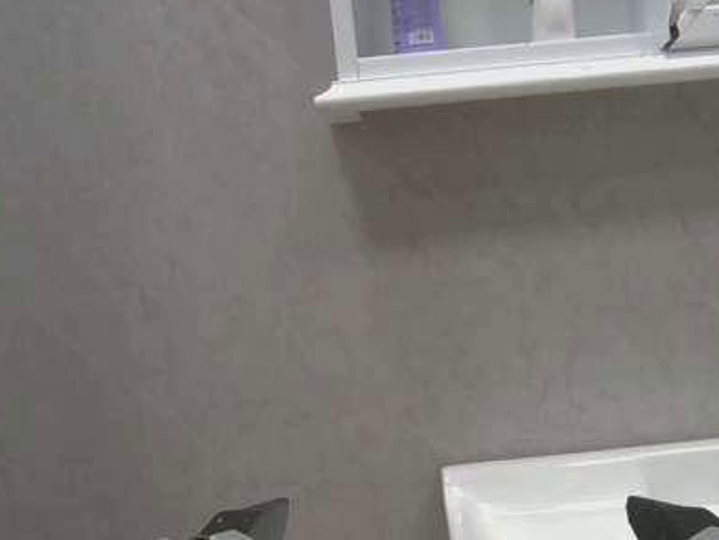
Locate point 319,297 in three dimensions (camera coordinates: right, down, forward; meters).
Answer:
(-0.040, 0.030, 0.759)

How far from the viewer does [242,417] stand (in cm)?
77.9

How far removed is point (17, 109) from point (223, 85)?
0.672ft

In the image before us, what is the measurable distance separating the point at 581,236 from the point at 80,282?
0.518m

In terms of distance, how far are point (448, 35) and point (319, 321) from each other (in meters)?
0.310

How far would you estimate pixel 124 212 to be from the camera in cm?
76.4

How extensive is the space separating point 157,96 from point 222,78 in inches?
2.62

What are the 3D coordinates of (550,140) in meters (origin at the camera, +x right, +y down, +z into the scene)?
(0.191, -0.128, 0.727)

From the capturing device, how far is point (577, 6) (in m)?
0.711

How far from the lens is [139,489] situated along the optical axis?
2.604ft

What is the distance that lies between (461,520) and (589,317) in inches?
9.76

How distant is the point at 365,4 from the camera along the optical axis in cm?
71.9

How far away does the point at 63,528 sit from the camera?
0.803 m

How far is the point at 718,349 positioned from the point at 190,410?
567 millimetres

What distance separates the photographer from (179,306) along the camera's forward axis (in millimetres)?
770

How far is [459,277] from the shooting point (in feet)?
2.451

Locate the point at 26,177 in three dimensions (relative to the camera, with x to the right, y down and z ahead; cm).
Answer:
(-33.1, -9.0, 76.6)

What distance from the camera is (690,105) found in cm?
71.5
